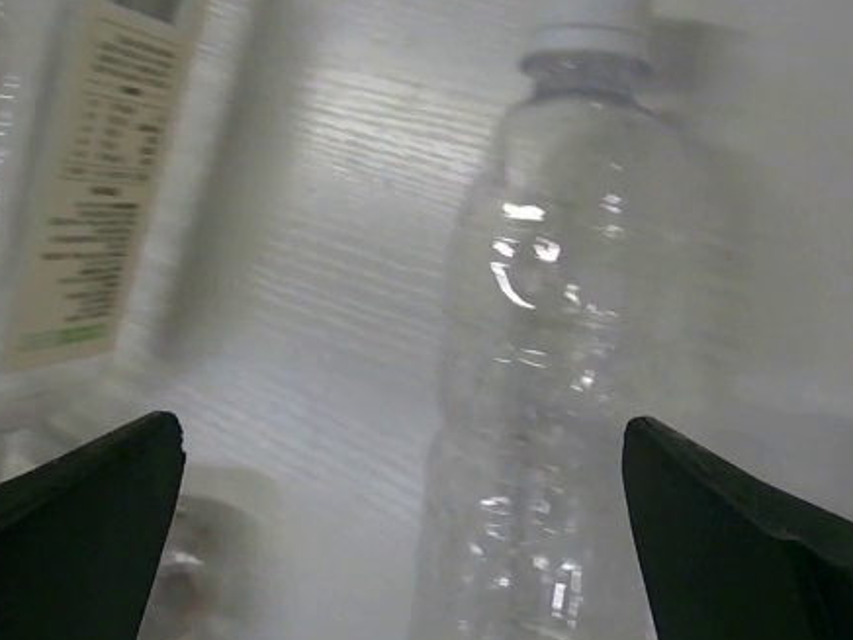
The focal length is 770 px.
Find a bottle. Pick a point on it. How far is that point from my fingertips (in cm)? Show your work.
Where the fingertips would meet: pixel (398, 432), depth ≈ 14.9 cm
Bottle: pixel (570, 294), depth ≈ 23.1 cm
Ahead = object depth - fingertip depth = 23.1 - 14.9 = 8.2 cm
Right of the fingertips ≈ 4.8 cm
Down from the fingertips ≈ -3.1 cm
Total distance = sqrt(ahead^2 + right^2 + down^2) = sqrt(8.2^2 + 4.8^2 + (-3.1)^2) = 10.0 cm
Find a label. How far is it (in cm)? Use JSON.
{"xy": [126, 69], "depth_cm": 22.8}
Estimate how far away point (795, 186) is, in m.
0.21
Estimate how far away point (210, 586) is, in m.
0.29
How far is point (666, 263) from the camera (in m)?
0.22
